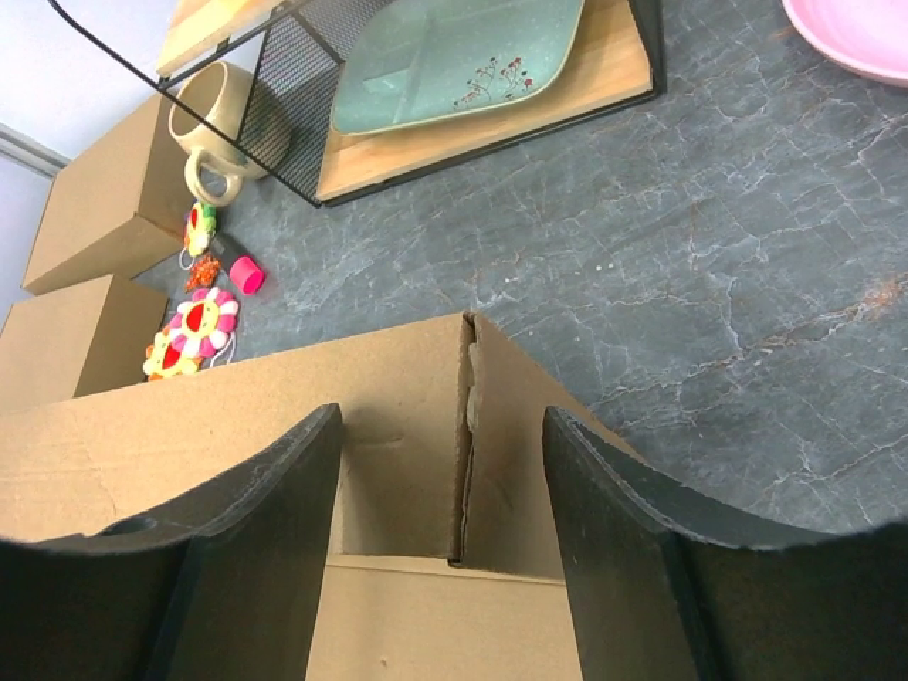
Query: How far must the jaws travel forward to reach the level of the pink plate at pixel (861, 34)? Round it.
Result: 21 centimetres
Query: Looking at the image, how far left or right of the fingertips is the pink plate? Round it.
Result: Right: 21 centimetres
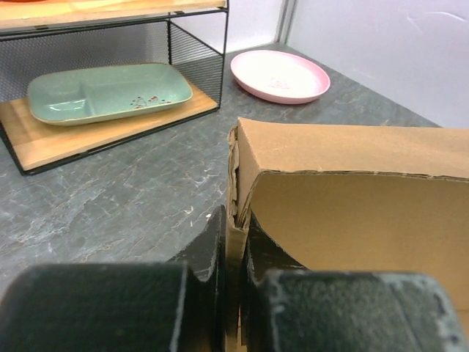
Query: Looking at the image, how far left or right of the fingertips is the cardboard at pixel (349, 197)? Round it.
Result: Right: 7 centimetres
